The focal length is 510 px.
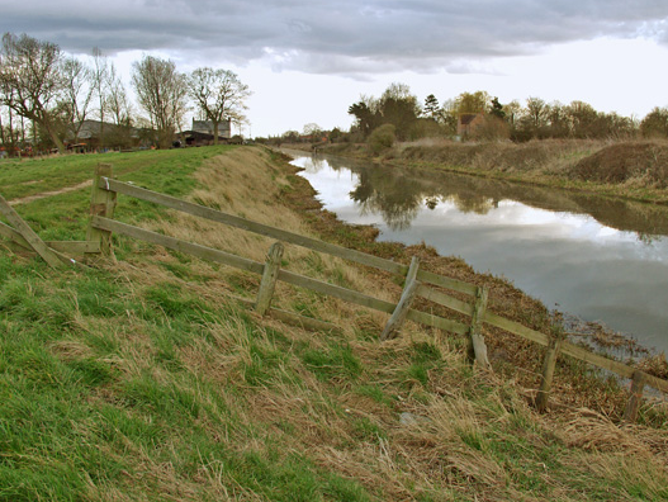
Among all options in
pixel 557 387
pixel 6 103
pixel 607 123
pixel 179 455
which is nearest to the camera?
pixel 179 455

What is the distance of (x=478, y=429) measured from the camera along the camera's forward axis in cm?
454

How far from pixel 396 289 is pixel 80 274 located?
662 centimetres

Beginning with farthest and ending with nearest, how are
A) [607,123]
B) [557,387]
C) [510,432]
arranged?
[607,123], [557,387], [510,432]

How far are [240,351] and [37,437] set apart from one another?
204 cm

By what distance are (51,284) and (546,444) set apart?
5.51 metres

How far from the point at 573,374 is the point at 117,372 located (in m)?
6.02

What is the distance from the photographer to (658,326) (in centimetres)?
956

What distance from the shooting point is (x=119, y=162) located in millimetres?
30277

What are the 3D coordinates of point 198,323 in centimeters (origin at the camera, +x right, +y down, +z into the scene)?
(-151, 81, 586)

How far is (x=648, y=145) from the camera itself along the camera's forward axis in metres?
29.4

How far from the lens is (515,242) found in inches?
672

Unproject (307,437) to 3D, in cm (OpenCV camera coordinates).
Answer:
(-21, 150, 421)

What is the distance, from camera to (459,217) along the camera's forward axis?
22.6 m

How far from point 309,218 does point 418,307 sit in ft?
37.9

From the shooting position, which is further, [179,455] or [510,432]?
[510,432]

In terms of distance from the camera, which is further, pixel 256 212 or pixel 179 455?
pixel 256 212

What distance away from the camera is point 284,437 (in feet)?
13.5

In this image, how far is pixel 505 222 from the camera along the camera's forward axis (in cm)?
2108

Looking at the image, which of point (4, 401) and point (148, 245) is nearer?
point (4, 401)

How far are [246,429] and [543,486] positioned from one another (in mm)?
2353

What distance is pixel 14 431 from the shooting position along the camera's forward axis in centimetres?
350

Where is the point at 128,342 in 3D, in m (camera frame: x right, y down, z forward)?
(-1.92, 0.86, 4.97)
